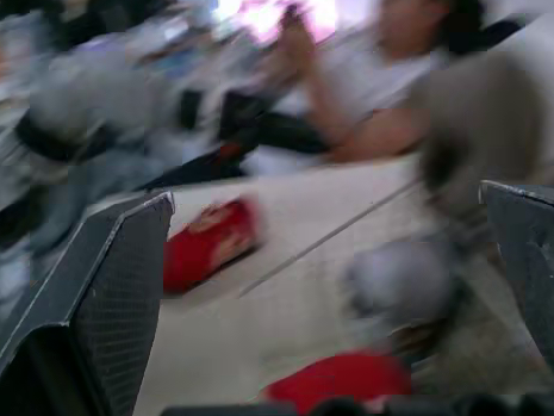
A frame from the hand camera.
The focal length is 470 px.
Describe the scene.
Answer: A blurry view past two dark gripper jaws shows a pale, flat surface with a few soft-looking items on it. Beyond it, someone in a light top has an arm raised, and the area to the left is cluttered with grey and dark items. A bright pinkish glow shows at the top.
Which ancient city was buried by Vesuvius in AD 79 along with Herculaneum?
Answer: Pompeii was buried by the eruption along with Herculaneum.
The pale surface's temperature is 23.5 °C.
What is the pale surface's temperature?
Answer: The pale surface's temperature is 23.5 °C.
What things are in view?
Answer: Two dark gripper jaws, red items, greyish rounded items, a pale surface, a person in a light top and a blurry cluttered background.
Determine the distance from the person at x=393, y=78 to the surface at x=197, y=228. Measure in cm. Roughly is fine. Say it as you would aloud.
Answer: Sixty-two centimetres
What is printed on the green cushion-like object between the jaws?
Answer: It's red, not green, with a blurry pale pattern.
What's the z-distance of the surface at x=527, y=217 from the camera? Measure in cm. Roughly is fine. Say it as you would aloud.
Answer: Eight centimetres
